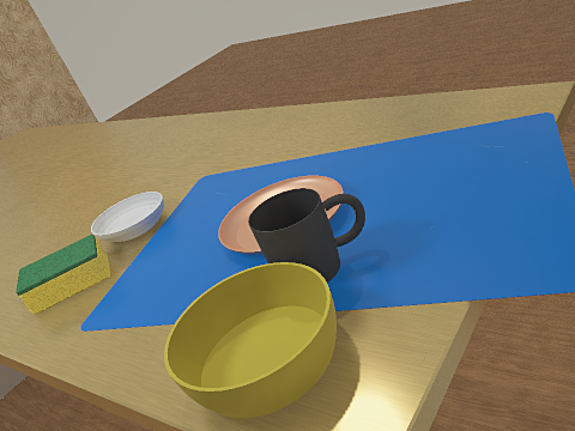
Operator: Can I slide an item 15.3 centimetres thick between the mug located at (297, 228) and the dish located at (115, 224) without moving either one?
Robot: yes
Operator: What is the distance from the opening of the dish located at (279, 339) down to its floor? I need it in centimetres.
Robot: 4.3
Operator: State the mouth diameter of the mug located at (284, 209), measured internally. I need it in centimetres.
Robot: 7.0
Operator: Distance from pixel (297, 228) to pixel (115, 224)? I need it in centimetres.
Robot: 41.7
